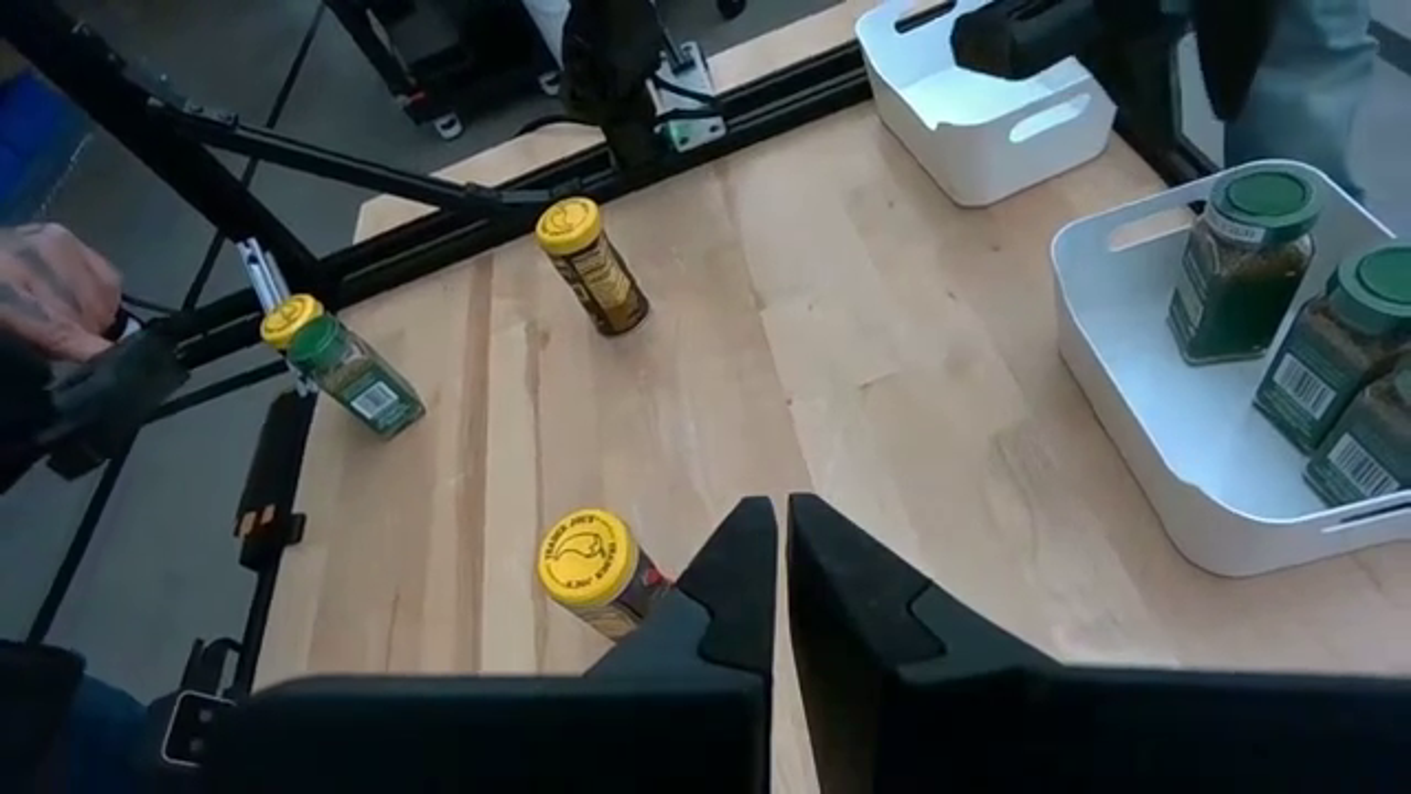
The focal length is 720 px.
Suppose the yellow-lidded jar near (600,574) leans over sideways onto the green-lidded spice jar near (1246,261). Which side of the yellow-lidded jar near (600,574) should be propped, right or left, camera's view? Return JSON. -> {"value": "right"}
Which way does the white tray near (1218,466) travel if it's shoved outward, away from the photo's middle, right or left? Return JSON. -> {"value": "right"}
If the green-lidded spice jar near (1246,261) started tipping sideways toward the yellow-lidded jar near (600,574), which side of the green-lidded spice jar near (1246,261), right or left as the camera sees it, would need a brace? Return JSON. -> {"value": "left"}
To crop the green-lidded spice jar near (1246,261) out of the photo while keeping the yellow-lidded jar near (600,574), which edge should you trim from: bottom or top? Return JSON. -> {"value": "top"}
